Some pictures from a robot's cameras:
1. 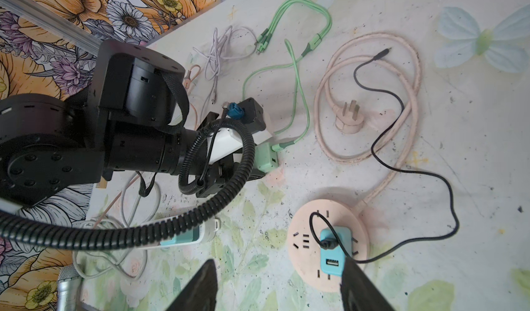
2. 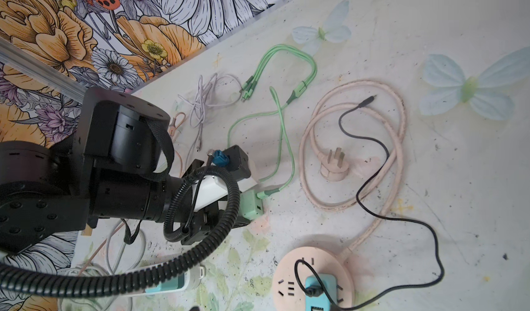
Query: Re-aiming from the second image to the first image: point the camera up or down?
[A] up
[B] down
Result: [B]
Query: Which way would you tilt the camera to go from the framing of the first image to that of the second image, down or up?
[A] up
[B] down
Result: [A]
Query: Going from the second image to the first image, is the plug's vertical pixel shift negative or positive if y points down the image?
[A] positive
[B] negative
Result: [B]
